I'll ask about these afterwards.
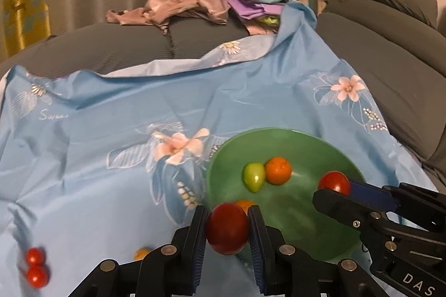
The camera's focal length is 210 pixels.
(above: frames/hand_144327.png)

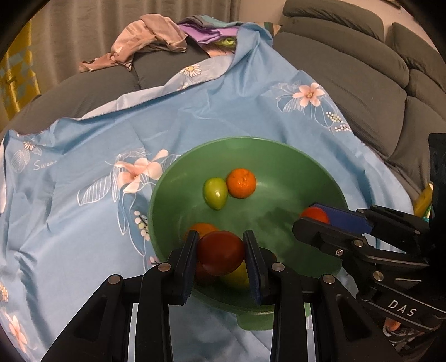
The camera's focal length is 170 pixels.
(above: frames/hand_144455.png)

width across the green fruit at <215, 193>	3.4 cm
